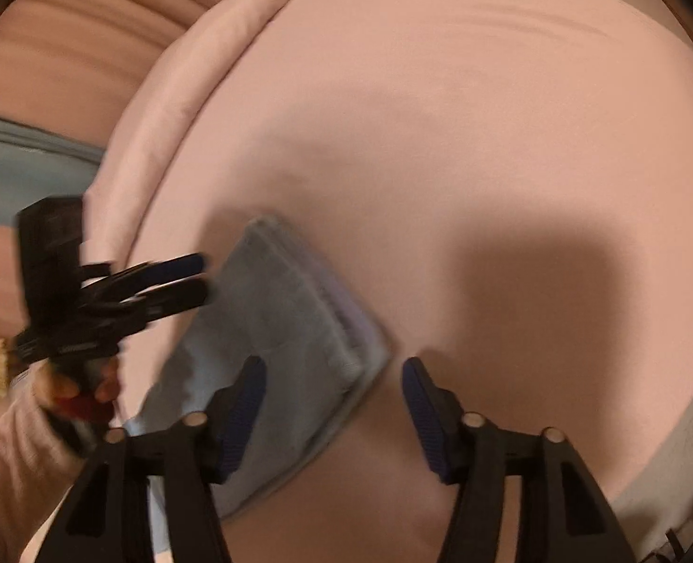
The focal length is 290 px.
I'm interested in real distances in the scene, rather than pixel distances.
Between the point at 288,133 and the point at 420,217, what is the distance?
0.518ft

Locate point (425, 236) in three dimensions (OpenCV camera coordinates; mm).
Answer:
(44, -25, 155)

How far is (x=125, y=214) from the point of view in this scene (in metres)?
0.421

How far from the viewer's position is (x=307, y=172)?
0.699 ft

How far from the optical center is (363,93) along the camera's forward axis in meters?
0.201

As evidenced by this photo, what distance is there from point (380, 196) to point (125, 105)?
1283 mm

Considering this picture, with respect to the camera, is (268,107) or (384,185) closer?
(384,185)

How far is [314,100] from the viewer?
230 mm

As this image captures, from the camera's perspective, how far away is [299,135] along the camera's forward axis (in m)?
0.229

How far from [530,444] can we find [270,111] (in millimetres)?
336

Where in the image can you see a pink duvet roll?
(170,123)

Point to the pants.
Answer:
(283, 340)

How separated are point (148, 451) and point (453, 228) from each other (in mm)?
166

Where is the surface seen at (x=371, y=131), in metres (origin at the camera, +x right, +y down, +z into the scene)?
(0.018, -0.108, 0.189)

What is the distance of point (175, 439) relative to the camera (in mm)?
64

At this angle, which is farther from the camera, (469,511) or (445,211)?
(445,211)

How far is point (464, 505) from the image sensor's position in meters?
0.047

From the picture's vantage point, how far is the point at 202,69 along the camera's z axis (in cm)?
33.8

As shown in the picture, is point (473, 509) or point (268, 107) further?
point (268, 107)
